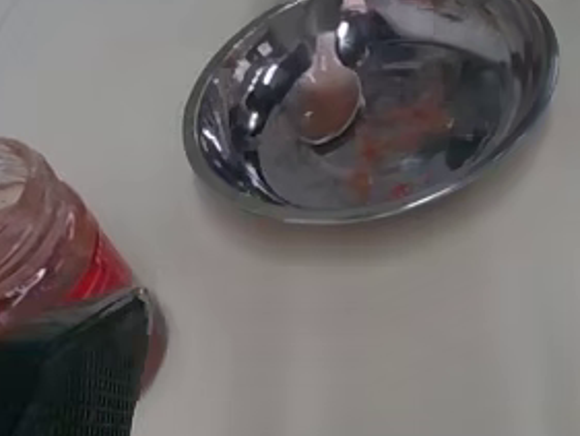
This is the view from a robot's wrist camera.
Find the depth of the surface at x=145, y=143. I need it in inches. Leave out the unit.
14
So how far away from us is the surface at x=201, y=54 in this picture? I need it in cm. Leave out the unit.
39
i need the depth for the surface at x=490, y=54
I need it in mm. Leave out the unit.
309
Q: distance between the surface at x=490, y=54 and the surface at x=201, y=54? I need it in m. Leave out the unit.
0.14
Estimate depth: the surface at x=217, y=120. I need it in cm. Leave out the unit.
32
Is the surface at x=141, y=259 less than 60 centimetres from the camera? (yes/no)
yes
